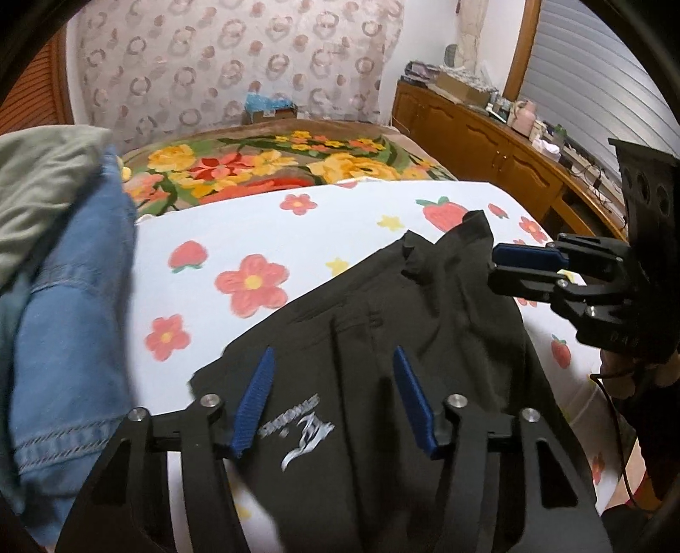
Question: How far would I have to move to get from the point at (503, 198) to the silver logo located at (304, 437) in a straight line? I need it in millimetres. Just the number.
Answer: 426

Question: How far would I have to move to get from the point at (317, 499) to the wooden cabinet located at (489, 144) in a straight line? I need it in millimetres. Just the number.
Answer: 1642

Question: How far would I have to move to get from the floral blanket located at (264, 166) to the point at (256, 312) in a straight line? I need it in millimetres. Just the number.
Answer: 795

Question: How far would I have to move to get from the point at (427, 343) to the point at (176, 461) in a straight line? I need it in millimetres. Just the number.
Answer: 171

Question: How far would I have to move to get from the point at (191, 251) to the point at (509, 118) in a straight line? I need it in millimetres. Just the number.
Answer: 1893

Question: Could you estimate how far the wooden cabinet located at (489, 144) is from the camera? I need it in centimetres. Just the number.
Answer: 114

